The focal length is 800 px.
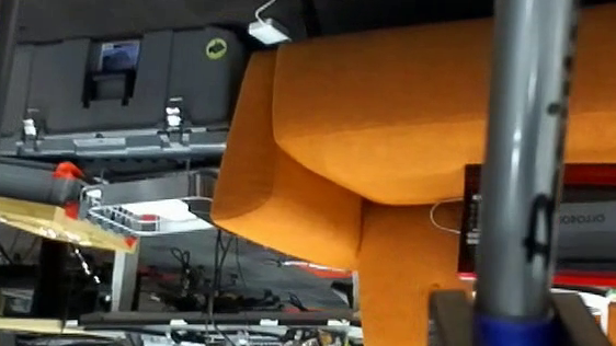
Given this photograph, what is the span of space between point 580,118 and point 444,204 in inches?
27.21

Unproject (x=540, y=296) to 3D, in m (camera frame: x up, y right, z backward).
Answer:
(-0.024, 0.045, -0.150)

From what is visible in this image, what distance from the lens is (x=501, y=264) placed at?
0.15 m

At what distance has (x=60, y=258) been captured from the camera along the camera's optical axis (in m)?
3.84

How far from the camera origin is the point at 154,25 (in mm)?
2343

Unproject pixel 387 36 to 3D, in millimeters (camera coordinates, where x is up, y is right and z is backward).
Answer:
(307, 183, -1854)

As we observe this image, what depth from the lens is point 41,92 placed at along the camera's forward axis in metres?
2.43

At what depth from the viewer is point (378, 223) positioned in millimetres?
2369

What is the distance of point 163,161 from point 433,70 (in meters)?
0.88

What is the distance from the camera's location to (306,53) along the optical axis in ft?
6.33

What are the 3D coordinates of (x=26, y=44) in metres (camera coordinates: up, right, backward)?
(0.379, -0.836, -2.530)

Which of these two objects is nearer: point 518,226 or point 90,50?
point 518,226

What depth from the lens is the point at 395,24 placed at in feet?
7.07

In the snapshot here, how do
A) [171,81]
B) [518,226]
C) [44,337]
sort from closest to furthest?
[518,226]
[171,81]
[44,337]

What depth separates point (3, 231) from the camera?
3.86 meters

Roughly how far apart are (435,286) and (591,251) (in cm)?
58.7

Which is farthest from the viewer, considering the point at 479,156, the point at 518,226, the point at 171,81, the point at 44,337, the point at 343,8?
the point at 44,337

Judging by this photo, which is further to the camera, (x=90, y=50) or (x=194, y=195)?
(x=90, y=50)

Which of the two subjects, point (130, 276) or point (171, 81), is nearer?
point (171, 81)

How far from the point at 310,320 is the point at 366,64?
3.799 feet

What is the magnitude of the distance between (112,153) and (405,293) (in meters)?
0.91

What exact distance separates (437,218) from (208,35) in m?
0.81

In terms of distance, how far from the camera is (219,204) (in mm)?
1922
